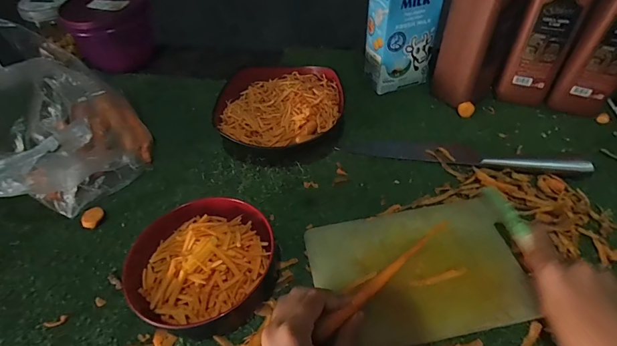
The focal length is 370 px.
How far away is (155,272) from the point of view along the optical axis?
38.0cm

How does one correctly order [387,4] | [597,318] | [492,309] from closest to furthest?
[597,318] → [492,309] → [387,4]

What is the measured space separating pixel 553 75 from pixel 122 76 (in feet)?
2.384

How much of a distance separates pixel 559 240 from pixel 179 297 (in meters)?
0.417

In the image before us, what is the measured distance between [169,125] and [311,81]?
0.236m

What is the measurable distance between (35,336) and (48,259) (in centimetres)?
9.5

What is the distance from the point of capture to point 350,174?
51.0cm

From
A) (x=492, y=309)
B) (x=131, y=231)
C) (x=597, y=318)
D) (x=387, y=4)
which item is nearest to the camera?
(x=597, y=318)

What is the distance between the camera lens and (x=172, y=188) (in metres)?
0.512

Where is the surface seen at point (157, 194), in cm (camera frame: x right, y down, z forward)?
(-20.4, 2.8, 50.5)

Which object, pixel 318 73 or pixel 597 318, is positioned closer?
pixel 597 318

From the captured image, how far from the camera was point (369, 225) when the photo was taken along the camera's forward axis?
1.455 feet

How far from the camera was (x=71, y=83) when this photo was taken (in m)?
0.535

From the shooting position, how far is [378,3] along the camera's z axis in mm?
543

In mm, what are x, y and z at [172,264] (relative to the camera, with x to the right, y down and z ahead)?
(-129, 87, 356)

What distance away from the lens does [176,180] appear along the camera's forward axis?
523 millimetres

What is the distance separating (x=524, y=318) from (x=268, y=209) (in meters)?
0.298

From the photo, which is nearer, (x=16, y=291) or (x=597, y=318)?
(x=597, y=318)

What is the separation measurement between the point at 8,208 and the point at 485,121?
67.4cm

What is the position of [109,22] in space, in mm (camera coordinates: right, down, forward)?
(-344, -261, 647)

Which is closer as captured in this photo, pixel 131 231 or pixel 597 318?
pixel 597 318

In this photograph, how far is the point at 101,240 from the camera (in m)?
0.448

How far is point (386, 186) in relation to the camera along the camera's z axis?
49.3 centimetres
